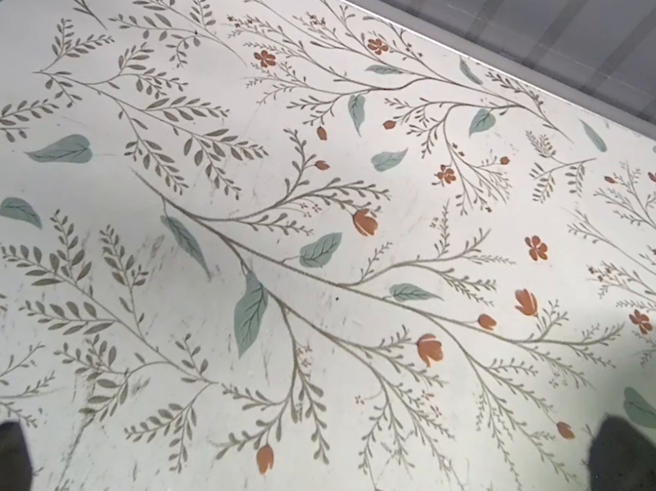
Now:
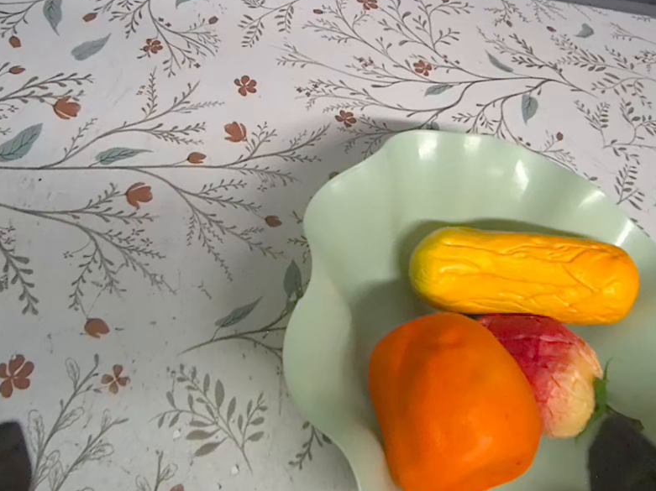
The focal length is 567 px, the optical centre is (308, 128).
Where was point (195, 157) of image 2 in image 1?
[485, 320]
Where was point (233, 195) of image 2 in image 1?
[524, 381]
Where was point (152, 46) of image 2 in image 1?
[446, 174]
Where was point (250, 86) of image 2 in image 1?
[541, 251]
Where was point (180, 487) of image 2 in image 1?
out of view
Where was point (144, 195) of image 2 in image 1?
[435, 351]
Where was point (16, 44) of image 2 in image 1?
[323, 136]
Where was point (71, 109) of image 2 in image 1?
[369, 225]
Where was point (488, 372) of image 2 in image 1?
out of view
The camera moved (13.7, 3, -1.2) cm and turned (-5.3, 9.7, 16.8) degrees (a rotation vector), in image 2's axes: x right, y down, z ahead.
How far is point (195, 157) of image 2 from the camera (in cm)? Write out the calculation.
Same point in image 1: (485, 320)
Lens distortion: small, but non-square pixels can throw off triangulation
Depth ≈ 35.4 cm
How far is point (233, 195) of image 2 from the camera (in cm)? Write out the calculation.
Same point in image 1: (524, 381)
Lens distortion: small, but non-square pixels can throw off triangulation
Depth ≈ 34.5 cm
